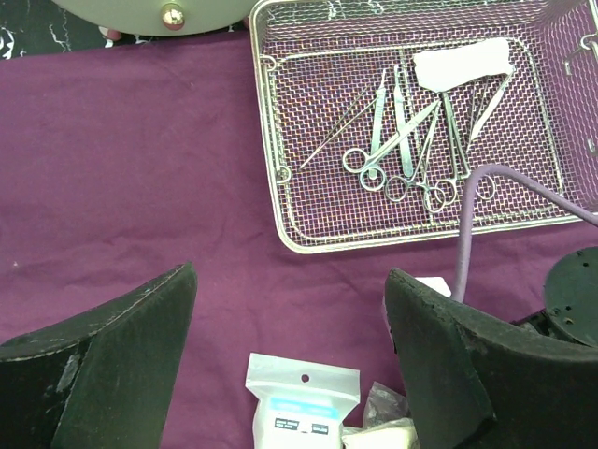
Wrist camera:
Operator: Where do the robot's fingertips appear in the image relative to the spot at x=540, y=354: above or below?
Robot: above
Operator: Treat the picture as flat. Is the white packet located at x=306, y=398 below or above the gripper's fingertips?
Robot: below
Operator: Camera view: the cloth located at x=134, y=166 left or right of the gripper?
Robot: left
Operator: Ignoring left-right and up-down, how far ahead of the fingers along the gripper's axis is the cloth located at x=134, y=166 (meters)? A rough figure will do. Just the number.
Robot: 0.21
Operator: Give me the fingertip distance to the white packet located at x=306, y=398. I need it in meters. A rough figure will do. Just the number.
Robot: 0.23
